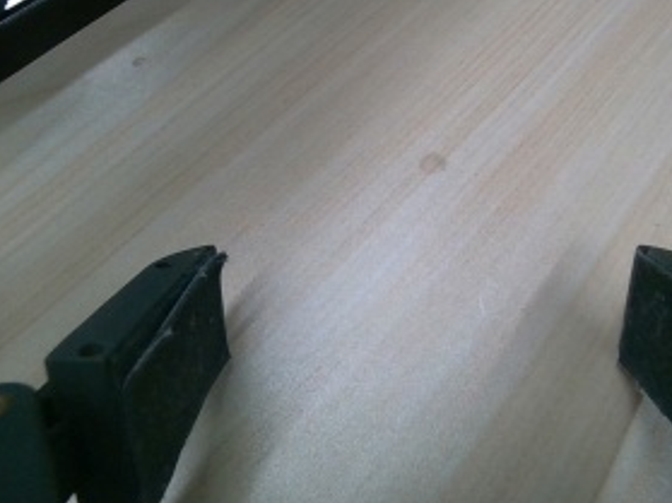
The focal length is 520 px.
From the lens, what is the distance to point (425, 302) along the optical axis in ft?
0.36

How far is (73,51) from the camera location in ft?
0.49

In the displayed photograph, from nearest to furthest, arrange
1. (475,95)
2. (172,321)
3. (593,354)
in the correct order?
(172,321) → (593,354) → (475,95)

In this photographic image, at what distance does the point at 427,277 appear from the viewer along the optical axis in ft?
0.37

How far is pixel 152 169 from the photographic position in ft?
0.42

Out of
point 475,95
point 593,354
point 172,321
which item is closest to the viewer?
point 172,321

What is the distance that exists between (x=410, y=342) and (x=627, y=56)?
4.05 inches

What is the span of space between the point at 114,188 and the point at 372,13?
87mm

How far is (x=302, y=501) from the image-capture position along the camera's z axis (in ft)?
0.31

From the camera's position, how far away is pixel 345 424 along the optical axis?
0.10 m

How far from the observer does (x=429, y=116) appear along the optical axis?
132mm

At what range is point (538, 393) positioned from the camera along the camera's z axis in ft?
0.32

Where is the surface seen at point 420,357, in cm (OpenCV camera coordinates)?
(1.7, 2.1, 10.4)

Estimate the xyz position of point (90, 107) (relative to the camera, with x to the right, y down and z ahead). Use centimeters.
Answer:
(-6.3, -3.7, 13.9)

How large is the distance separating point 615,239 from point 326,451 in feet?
0.25

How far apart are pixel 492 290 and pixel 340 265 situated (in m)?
0.03

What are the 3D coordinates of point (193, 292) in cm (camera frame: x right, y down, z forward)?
(-2.1, 0.6, 8.0)

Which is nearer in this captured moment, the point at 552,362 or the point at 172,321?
the point at 172,321

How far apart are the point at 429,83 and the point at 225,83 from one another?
5.4cm

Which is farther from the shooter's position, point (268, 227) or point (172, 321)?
point (268, 227)

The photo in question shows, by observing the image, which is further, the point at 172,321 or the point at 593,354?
the point at 593,354

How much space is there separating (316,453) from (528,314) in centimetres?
5.0

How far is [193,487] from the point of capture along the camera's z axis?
0.314ft
